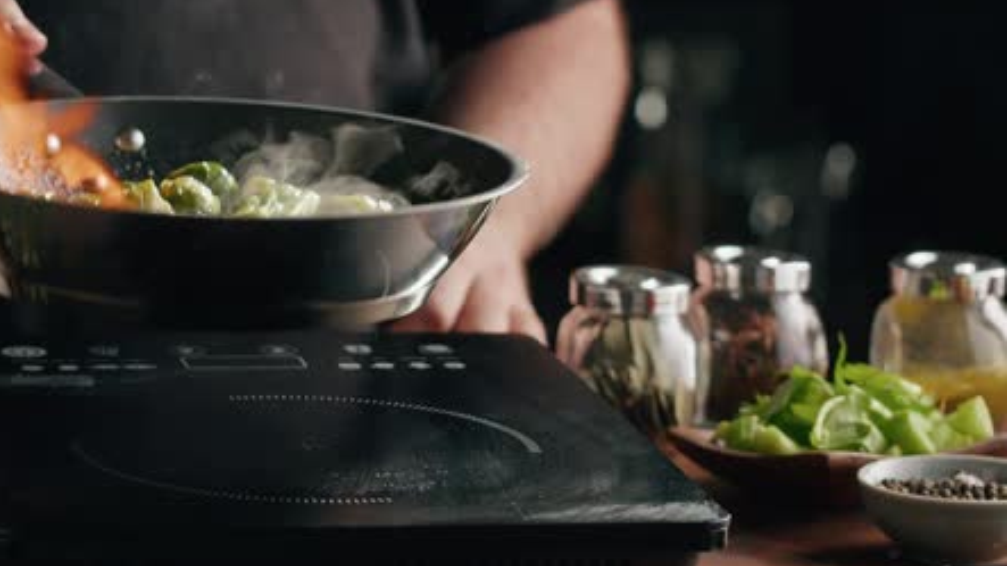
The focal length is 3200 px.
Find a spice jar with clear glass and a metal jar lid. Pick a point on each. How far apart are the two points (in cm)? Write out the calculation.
Spice jar with clear glass: pixel (755, 321), depth: about 169.1 cm
Metal jar lid: pixel (628, 289), depth: about 166.3 cm
Offset across the image: about 7.2 cm
Depth offset = 169.1 - 166.3 = 2.8 cm
Total distance = sqrt(offset across the image^2 + depth offset^2) = sqrt(7.2^2 + 2.8^2) = 7.7 cm
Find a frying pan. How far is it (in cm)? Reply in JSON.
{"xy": [214, 246], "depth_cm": 126.7}
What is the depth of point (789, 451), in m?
1.523
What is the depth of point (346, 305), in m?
1.302
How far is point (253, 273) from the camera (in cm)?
127.8
